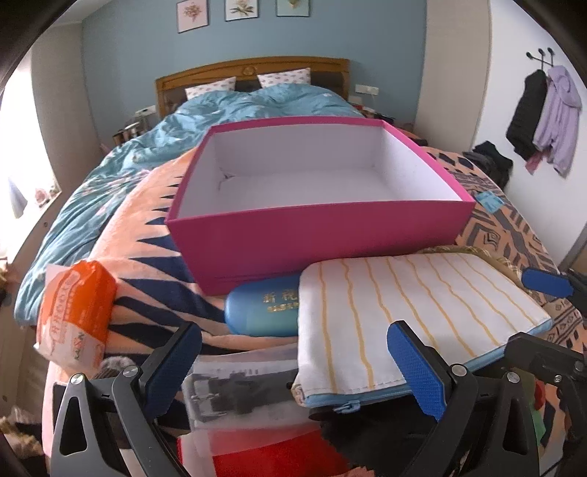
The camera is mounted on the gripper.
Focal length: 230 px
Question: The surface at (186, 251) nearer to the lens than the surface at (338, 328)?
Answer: No.

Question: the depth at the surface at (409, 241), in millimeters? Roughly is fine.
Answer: The depth is 200 millimeters.

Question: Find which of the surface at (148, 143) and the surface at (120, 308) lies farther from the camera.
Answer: The surface at (148, 143).

